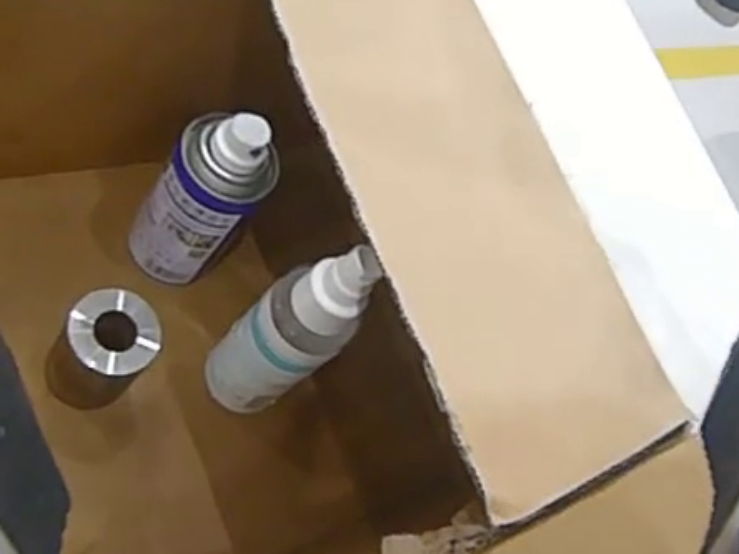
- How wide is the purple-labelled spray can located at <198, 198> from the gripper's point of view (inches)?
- 1.6 inches
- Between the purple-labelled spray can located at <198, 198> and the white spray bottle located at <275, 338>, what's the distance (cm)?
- 6.8 centimetres
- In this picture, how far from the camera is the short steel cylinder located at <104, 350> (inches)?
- 12.7 inches
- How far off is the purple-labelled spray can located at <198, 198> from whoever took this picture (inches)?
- 13.2 inches
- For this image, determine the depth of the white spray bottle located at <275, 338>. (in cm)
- 32.9 centimetres
